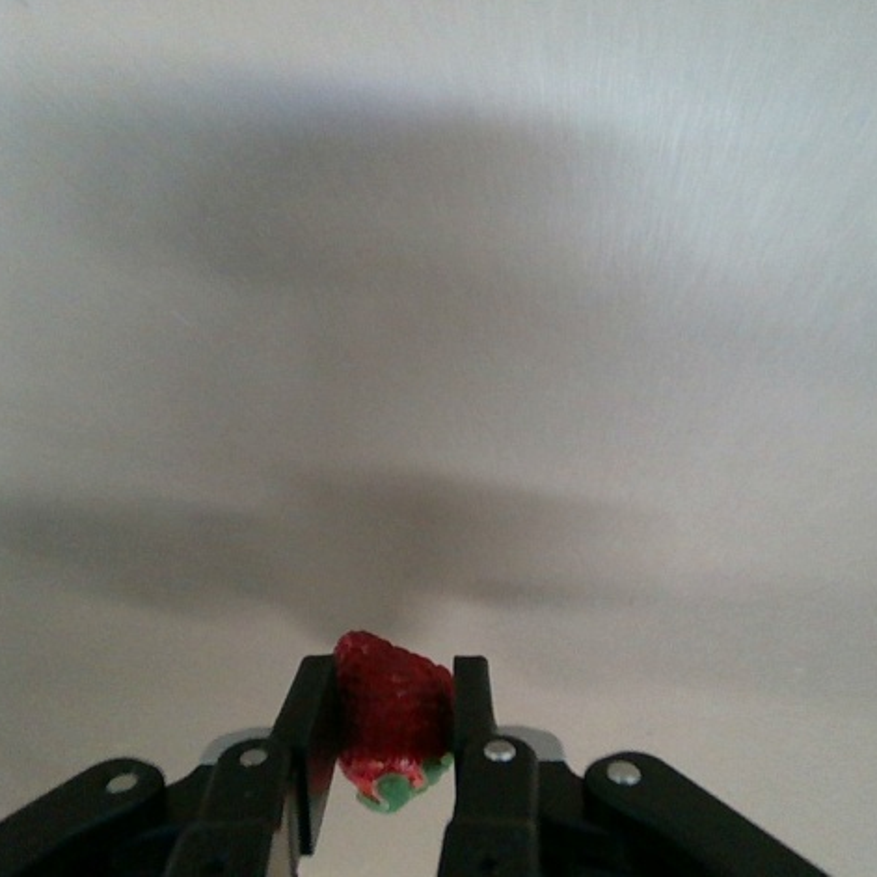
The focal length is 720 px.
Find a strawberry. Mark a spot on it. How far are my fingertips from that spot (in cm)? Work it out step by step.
Where the fingertips would meet: at (394, 695), depth ≈ 16.4 cm
Strawberry: at (397, 695), depth ≈ 14.8 cm
Ahead = object depth − fingertip depth = 14.8 − 16.4 = -1.6 cm
Right of the fingertips ≈ 0.2 cm
Down from the fingertips ≈ -0.6 cm
Distance = √(ahead² + right² + down²) = √((-1.6)² + 0.2² + (-0.6)²) = 1.7 cm
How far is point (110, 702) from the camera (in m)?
0.23
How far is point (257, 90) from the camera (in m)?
0.17
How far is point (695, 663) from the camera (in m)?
0.21
